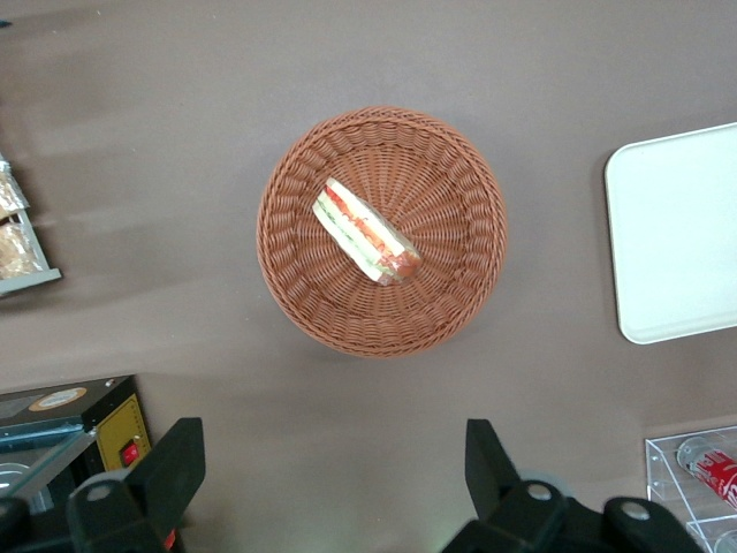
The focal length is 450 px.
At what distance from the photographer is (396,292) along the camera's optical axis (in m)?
0.58

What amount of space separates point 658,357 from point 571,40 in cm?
43.2

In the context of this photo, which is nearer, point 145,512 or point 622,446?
point 145,512

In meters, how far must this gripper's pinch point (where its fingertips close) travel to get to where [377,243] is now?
0.32

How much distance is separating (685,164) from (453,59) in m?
0.32

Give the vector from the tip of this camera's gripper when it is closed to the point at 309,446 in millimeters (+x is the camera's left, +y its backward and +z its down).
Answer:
(77, -471, 181)

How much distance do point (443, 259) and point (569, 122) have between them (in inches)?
9.07

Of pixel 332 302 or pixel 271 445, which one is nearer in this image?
pixel 332 302

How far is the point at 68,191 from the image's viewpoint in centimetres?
56.4

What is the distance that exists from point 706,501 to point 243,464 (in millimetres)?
679

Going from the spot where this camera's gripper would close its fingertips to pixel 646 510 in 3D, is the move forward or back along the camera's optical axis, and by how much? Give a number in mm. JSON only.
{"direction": "back", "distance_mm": 70}

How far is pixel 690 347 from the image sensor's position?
61.2 centimetres

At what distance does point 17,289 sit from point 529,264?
66.5cm

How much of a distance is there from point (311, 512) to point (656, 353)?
0.54 meters

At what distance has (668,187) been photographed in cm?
56.8

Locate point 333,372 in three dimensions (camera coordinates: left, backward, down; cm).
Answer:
(5.3, -61.3, 12.4)

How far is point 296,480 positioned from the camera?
644 mm

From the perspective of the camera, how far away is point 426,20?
0.53 metres

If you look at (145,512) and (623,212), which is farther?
(623,212)

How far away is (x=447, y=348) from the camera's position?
609 millimetres

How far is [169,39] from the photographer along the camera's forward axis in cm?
53.1

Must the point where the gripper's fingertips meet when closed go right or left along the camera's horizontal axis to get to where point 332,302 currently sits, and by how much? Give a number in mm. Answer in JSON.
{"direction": "left", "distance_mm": 39}

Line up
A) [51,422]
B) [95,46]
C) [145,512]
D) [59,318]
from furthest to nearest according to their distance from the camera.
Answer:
[59,318]
[95,46]
[51,422]
[145,512]

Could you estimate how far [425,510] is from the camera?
656 millimetres

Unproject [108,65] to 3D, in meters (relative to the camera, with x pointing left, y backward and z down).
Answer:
(0.318, -0.536, -0.263)

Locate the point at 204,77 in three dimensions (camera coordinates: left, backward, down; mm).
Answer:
(203, -539, -249)

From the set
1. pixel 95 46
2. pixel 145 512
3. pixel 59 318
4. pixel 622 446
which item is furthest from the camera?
pixel 622 446
